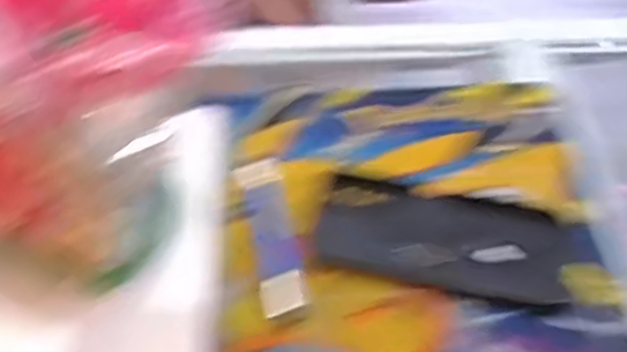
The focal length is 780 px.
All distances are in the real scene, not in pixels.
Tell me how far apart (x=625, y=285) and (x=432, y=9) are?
1.709m

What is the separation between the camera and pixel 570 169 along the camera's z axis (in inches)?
22.01

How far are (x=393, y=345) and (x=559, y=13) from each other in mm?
1895

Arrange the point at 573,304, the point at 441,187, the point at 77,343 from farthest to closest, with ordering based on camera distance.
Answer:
the point at 441,187, the point at 573,304, the point at 77,343

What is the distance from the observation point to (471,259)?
0.503 metres

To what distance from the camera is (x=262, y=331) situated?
463 mm

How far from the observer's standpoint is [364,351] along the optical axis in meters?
0.459

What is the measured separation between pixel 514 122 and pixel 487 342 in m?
0.190

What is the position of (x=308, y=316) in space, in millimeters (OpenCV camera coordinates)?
(-3, 85, 472)

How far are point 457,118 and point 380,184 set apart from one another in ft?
0.305

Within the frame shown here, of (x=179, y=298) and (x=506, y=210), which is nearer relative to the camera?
(x=179, y=298)

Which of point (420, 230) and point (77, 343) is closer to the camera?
point (77, 343)

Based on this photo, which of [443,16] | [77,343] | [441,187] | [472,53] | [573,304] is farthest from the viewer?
[443,16]

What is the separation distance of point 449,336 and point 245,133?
0.699 feet

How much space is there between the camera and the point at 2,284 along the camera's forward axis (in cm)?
44.9

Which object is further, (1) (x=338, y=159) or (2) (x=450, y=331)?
(1) (x=338, y=159)

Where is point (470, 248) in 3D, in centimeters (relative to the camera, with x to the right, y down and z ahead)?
(10.0, 4.7, 50.7)

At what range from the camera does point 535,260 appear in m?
0.498

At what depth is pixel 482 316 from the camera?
18.45 inches

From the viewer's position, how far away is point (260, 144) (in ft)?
1.866

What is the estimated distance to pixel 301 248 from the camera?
50.2 cm

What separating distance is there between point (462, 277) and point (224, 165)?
17.6 cm

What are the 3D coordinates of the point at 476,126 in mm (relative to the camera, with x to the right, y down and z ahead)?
(119, -36, 583)
